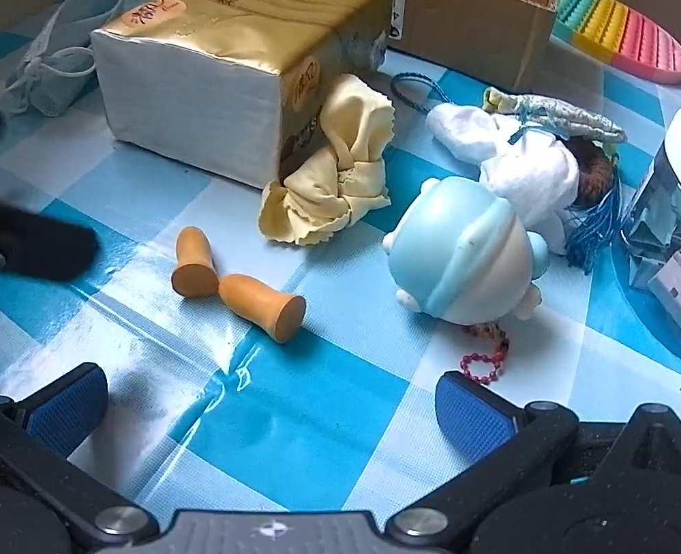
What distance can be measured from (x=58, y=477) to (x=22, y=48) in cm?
35.4

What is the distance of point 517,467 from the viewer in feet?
0.241

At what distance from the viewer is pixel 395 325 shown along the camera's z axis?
0.177 metres

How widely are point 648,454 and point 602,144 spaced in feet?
0.682

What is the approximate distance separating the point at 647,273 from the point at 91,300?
0.740 ft

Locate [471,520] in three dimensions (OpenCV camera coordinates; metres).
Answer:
(0.018, 0.032, 0.061)

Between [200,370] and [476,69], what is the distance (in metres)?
0.250

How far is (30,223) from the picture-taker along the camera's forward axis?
10.6 cm

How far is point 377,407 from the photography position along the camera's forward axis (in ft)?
0.513

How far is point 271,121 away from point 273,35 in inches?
1.45

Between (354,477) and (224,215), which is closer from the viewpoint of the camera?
(354,477)

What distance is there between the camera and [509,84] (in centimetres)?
29.2

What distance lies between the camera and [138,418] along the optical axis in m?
0.143

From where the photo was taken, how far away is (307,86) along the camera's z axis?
19.1 cm

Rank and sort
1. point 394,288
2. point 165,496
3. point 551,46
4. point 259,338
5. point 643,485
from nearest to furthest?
point 643,485
point 165,496
point 259,338
point 394,288
point 551,46

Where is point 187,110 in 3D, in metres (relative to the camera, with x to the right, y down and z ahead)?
(-0.061, -0.068, 0.192)

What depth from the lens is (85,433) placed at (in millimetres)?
115

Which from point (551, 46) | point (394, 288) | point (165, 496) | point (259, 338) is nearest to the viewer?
point (165, 496)

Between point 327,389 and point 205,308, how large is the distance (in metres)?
0.051

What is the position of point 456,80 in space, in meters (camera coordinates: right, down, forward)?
(0.075, -0.121, 0.297)

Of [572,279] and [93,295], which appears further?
[572,279]

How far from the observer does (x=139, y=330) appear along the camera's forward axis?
0.533ft

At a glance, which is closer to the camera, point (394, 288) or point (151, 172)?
point (394, 288)
